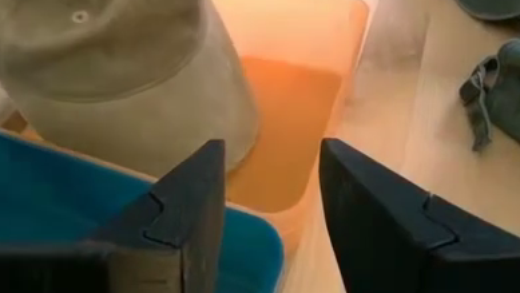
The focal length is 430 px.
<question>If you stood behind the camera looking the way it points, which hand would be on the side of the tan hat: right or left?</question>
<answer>left</answer>
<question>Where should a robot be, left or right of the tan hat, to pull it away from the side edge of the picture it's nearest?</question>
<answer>right</answer>
